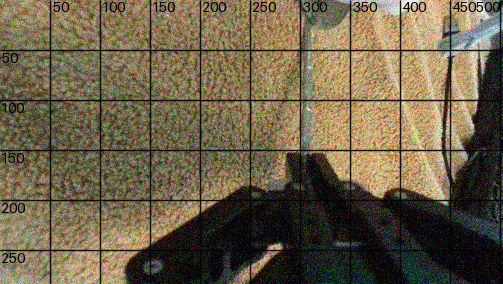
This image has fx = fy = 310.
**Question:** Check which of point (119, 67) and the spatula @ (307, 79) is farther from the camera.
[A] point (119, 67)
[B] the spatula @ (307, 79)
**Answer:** B

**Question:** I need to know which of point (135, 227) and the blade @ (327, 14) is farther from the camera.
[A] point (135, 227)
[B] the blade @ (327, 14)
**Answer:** B

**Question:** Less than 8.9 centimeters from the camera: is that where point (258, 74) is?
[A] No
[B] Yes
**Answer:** A

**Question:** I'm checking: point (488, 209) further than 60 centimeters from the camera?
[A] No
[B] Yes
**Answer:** A

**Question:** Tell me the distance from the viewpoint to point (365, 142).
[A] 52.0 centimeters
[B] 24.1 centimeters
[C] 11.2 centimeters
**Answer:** B

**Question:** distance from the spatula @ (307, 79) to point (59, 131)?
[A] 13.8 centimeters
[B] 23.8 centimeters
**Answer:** A

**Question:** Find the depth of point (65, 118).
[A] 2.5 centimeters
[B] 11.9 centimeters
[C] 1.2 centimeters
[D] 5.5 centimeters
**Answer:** B

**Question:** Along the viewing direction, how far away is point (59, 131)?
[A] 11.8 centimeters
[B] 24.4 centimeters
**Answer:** A

